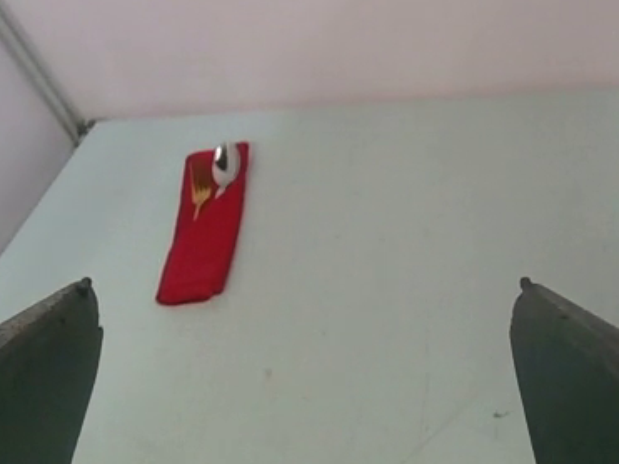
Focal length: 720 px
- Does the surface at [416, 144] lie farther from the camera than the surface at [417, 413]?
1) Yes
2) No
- 1
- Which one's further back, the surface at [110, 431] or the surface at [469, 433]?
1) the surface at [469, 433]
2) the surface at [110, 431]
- 2
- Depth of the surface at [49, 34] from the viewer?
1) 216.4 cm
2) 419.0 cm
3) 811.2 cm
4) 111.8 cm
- 4
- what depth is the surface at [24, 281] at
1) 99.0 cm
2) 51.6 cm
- 1
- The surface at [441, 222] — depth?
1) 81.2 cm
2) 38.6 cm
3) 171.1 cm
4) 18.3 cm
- 1
